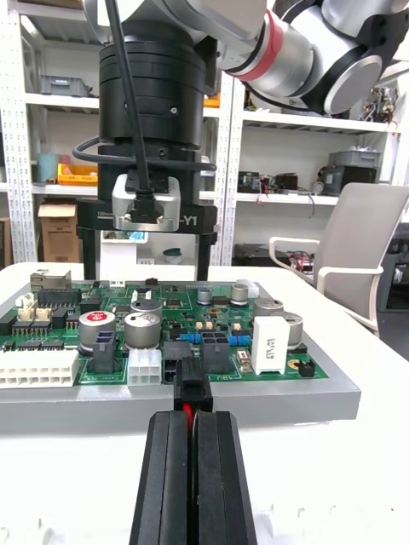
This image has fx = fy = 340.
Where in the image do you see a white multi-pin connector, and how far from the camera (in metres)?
(x=38, y=368), 0.14 meters
